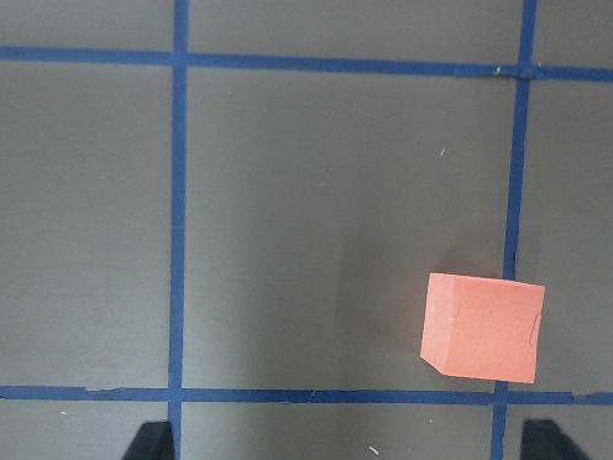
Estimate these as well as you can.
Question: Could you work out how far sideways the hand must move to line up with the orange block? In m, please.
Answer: 0.103 m to the right, approximately.

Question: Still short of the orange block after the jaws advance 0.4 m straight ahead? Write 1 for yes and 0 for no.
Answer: 0

